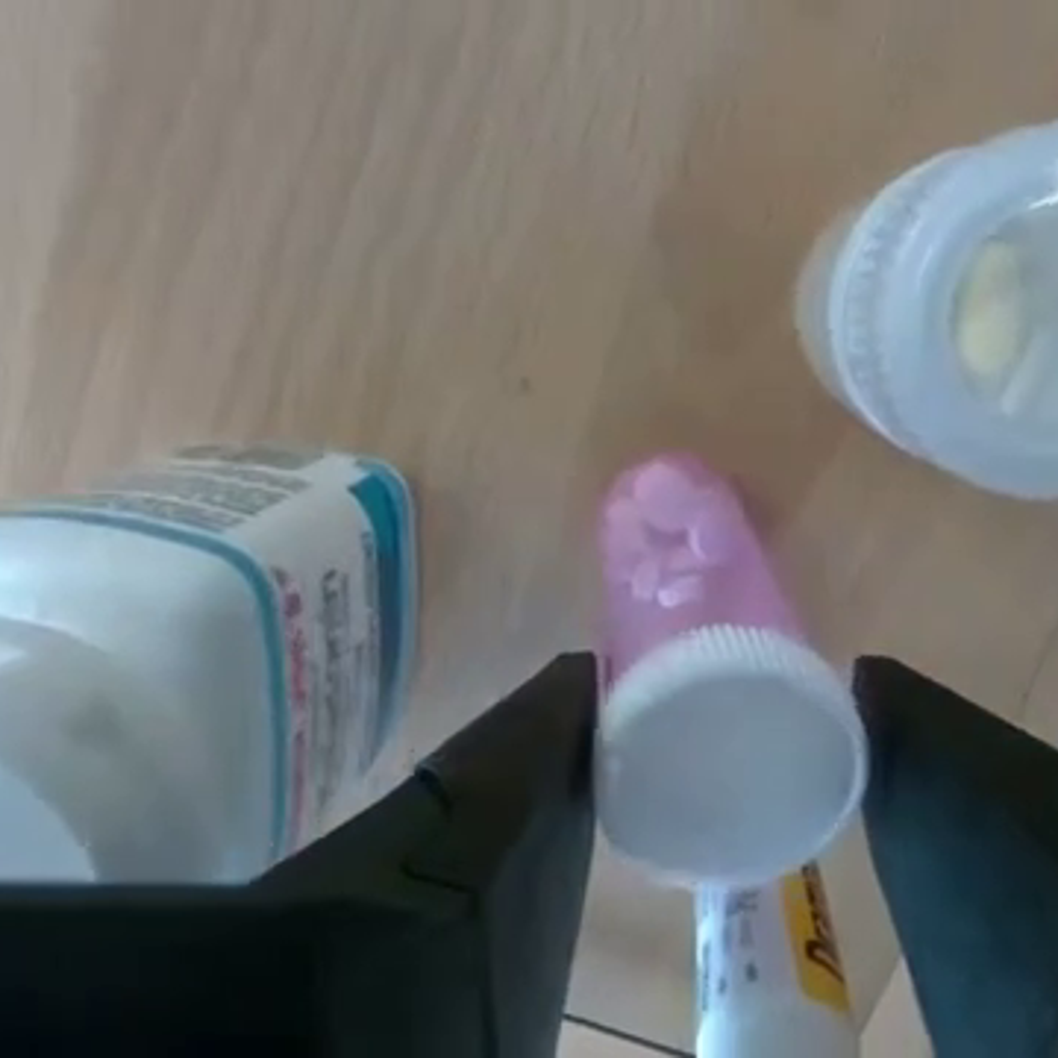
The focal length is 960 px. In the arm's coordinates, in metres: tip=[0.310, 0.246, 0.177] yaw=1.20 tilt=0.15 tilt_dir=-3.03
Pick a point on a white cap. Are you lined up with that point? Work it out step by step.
White cap: pixel (727, 747)
Going straight down, the gripper lands at: (743, 702)
Error right in the image ~ -0.002 m
Error up in the image ~ 0.002 m
Image right, in the arm's axes = (cos(yaw), sin(yaw)) = (cos(1.20), sin(1.20)) = (0.362, 0.932)
Image up, in the arm's axes = (-sin(yaw), cos(yaw)) = (-0.932, 0.362)
Move = error right * image right + error up * image up = -0.002 * (0.362, 0.932) + 0.002 * (-0.932, 0.362) = (-0.003, -0.001) m
Target = tip + move = (0.310, 0.246) + (-0.003, -0.001) = (0.307, 0.245) m
Distance to move = sqrt((-0.003)**2 + (-0.001)**2) = 0.003 m
Lined up (within 0.02 m)? 0.003 < 0.02, so yes
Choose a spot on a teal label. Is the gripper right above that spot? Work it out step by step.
Teal label: pixel (333, 633)
Going straight down, the gripper lands at: (743, 702)
Error right in the image ~ -0.047 m
Error up in the image ~ 0.008 m
Image right, in the arm's axes = (cos(yaw), sin(yaw)) = (cos(1.20), sin(1.20)) = (0.362, 0.932)
Image up, in the arm's axes = (-sin(yaw), cos(yaw)) = (-0.932, 0.362)
Move = error right * image right + error up * image up = -0.047 * (0.362, 0.932) + 0.008 * (-0.932, 0.362) = (-0.024, -0.041) m
Target = tip + move = (0.310, 0.246) + (-0.024, -0.041) = (0.286, 0.205) m
Distance to move = sqrt((-0.024)**2 + (-0.041)**2) = 0.048 m
Lined up (within 0.02 m)? 0.048 >= 0.02, so no
